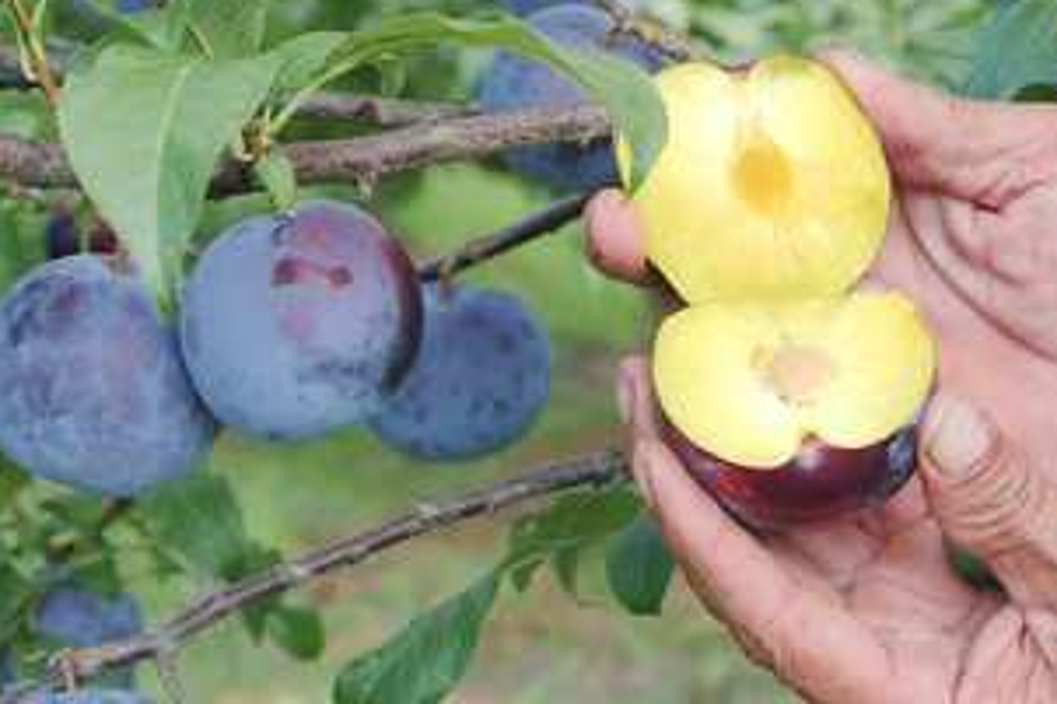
Determine the physical width of the plum with bloom on skin at pixel (x=302, y=320). Measure in millimeters. Return JSON.
=> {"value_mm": 58}
For a 130 millimeters opening, is the ripe purple plum at pixel (x=796, y=401) narrow enough? Return JSON.
=> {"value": true}
How far back from the lens is the green leaf at pixel (x=530, y=43)? Measure in millimeters. Return JSON.
=> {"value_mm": 757}
